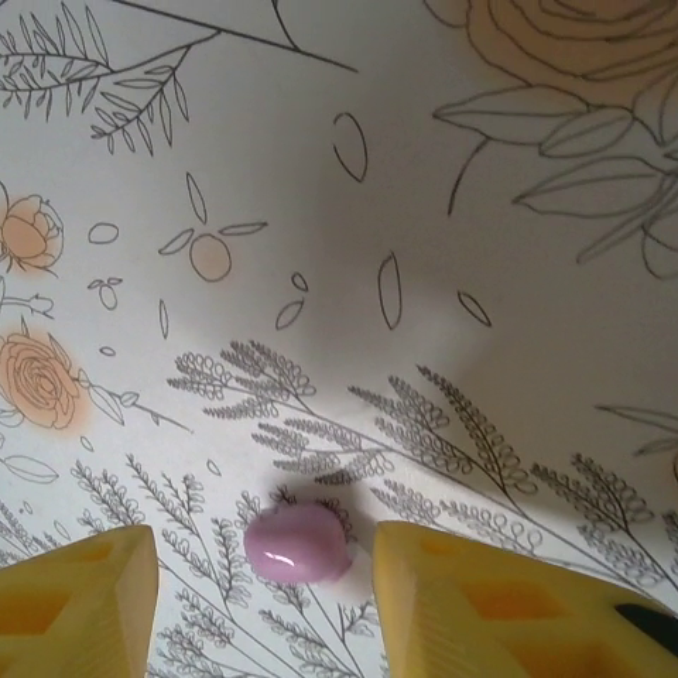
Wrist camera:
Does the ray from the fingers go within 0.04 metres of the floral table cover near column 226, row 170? No.
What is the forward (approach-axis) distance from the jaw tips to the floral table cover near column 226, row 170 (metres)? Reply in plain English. I'd say 0.033 metres.
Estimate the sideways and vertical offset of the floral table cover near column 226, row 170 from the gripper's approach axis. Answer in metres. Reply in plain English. The gripper should go 0.007 metres left and 0.057 metres up.
